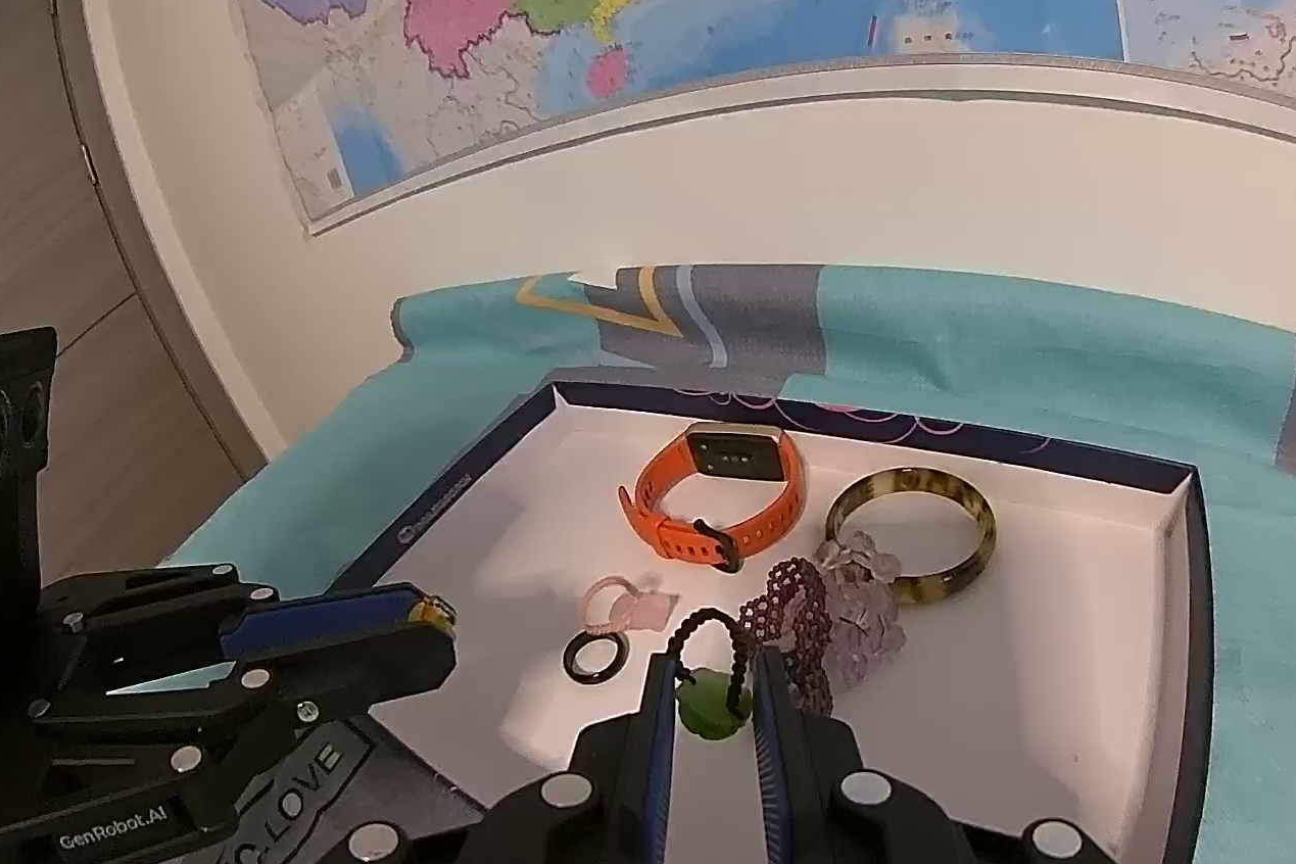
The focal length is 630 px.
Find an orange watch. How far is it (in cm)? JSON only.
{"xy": [708, 449], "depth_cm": 26.0}
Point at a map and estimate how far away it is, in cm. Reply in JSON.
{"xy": [498, 30], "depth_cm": 30.3}
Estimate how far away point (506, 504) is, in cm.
29.0
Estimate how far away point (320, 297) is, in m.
0.665
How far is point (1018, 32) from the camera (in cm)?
18.6
